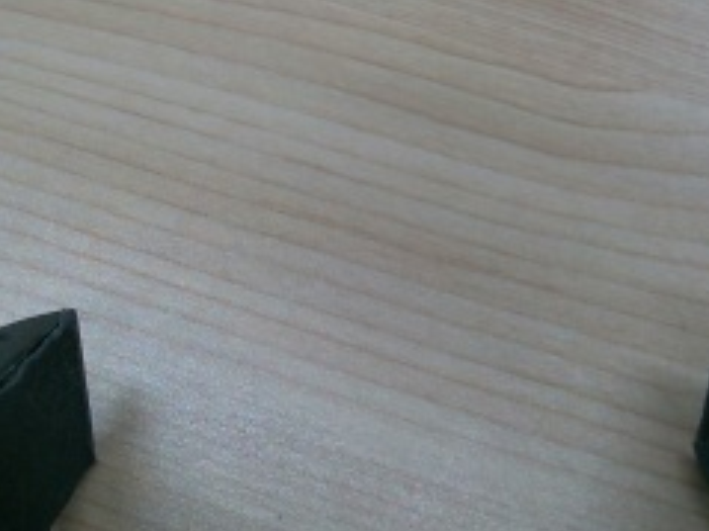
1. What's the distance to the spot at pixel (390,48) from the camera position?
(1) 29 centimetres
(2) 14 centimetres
(2) 14 centimetres
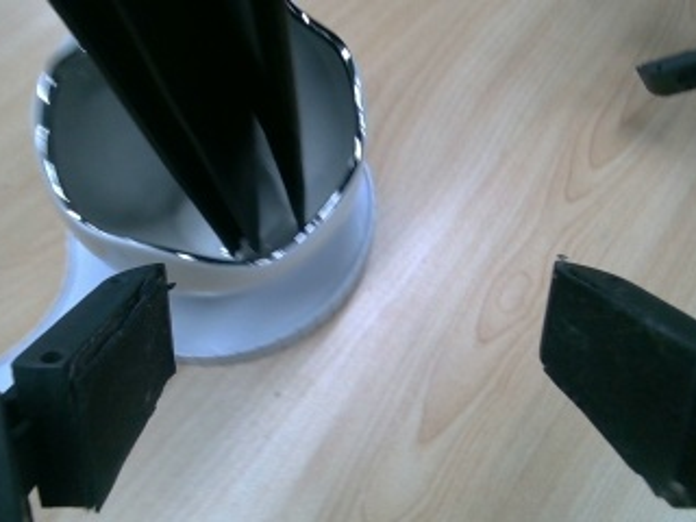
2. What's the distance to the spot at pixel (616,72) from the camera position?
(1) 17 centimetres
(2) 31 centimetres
(2) 31 centimetres
